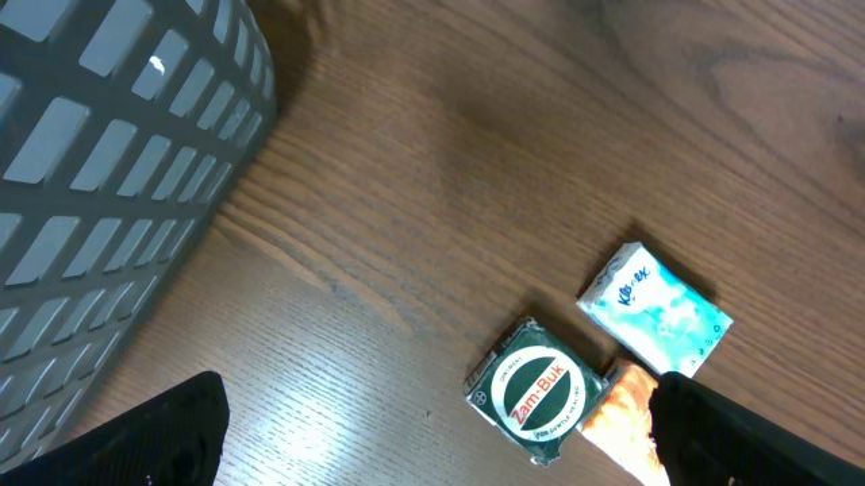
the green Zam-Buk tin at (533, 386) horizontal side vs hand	right
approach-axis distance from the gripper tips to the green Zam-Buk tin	5.0 inches
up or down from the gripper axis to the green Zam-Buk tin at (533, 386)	down
